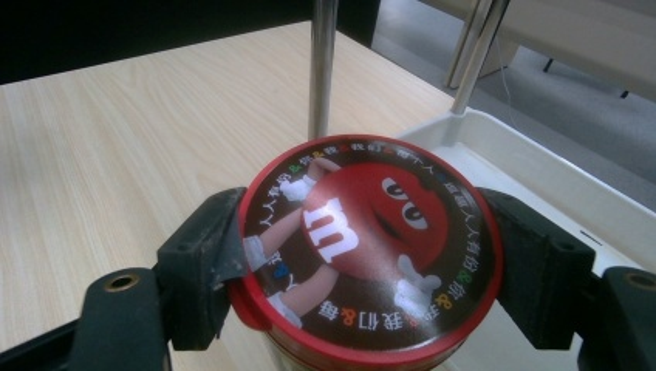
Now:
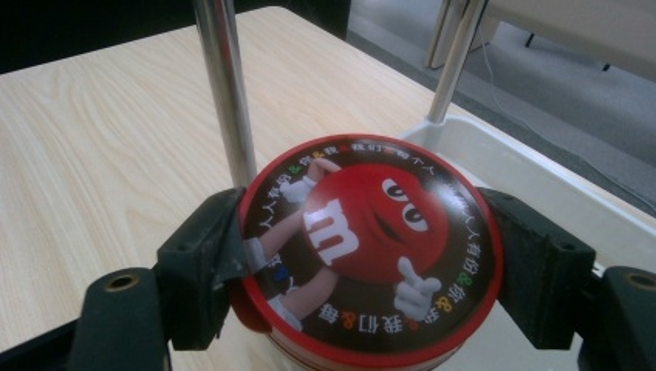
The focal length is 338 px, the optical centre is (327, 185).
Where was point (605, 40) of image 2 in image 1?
[622, 67]
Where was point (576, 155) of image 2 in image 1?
hidden
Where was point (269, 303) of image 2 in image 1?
moved
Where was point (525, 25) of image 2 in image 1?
[543, 50]
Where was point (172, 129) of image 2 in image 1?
[231, 115]
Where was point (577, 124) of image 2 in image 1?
[593, 148]
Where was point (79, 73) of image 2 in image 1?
[152, 68]
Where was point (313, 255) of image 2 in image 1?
moved
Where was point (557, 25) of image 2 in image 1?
[575, 51]
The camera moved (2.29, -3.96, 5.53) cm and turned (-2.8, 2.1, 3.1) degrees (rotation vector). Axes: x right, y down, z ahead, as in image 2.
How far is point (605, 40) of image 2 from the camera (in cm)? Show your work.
Same point in image 1: (622, 67)
Lens distortion: small
Without the rotation = (622, 67) rotated by (2.8, -2.1, -3.1) degrees = (599, 37)
Shift in x = 599 − 605 = -6 px, too small to triangulate
Depth by eye ≈ 128.8 cm
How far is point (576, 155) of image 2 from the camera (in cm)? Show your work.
Same point in image 1: hidden, so can't triangulate
Depth by eye ≈ 143.6 cm
